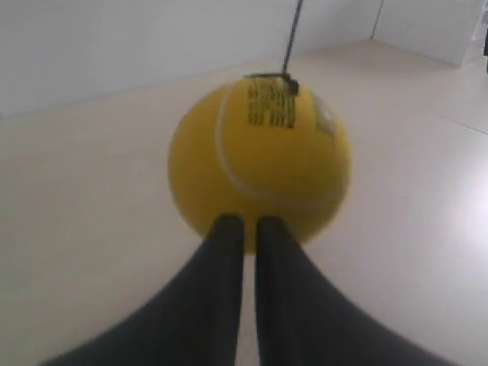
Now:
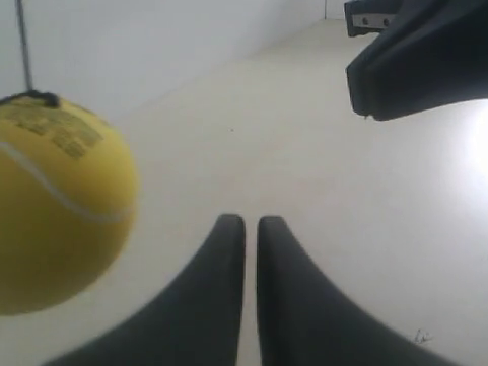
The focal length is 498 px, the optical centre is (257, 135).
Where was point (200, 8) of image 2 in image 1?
[261, 1]
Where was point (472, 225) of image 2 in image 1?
[473, 261]
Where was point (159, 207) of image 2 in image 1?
hidden
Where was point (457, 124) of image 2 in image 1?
[478, 167]
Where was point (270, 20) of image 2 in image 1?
[320, 28]
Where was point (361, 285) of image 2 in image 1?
[361, 287]
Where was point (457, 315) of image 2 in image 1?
[443, 334]
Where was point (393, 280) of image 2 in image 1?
[391, 290]
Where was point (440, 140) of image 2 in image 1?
[459, 178]
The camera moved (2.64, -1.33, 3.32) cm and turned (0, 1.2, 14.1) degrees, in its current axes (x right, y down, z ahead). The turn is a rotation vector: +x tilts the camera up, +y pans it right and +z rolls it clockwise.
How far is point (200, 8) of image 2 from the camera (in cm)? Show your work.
Match in image 1: (261, 1)
Lens distortion: small
With the camera's turn undone = (261, 1) rotated by (0, -1.2, -14.1) degrees = (218, 5)
Disparity in x = 218 − 200 = 18 px
Pixels from centre = 218 − 257 = -39 px
Depth = (focal length × move right − pixels from centre × move ahead) / disparity = (498 × 2.64 − (-39) × 3.32) / 18 = (1314.72 − (-129.48)) / 18 = 1444.2 / 18 = 80.2 cm
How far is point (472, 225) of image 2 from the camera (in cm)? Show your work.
Match in image 1: (473, 261)
Lens distortion: small
With the camera's turn undone = (473, 261) rotated by (0, -1.2, -14.1) degrees = (485, 205)
Disparity in y = 205 − 225 = -20 px
Pixels from centre = 205 − 135 = 70 px
Depth = (focal length × move down − pixels from centre × move ahead) / disparity = (498 × (-1.33) − 70 × 3.32) / (-20) = (-662.34 − 232.4) / (-20) = -894.74 / (-20) = 44.7 cm
